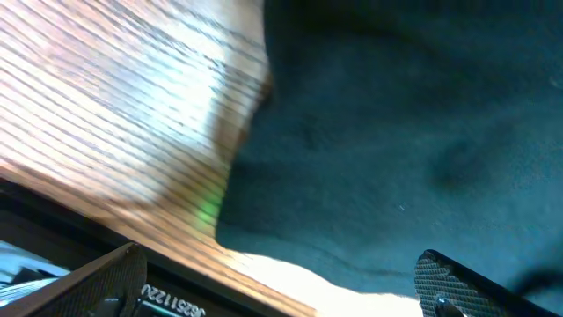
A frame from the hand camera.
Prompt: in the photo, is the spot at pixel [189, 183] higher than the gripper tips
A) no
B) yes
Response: B) yes

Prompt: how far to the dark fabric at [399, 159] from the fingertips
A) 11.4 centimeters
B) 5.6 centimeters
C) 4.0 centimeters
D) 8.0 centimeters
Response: B) 5.6 centimeters

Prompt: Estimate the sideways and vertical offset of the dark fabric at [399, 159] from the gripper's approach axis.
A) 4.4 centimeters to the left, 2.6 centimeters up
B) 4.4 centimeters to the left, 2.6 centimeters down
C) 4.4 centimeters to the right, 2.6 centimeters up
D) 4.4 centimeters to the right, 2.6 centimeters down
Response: C) 4.4 centimeters to the right, 2.6 centimeters up

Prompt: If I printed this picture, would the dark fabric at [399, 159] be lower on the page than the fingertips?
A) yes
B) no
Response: B) no

